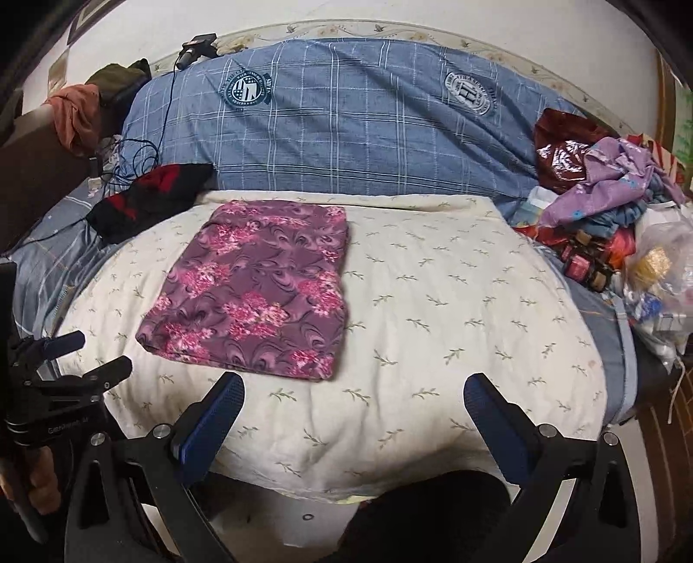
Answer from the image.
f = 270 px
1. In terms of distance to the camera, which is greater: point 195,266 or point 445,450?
Point 195,266
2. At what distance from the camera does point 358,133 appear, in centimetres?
52.0cm
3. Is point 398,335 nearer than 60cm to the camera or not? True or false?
True
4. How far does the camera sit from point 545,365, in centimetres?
23.0cm
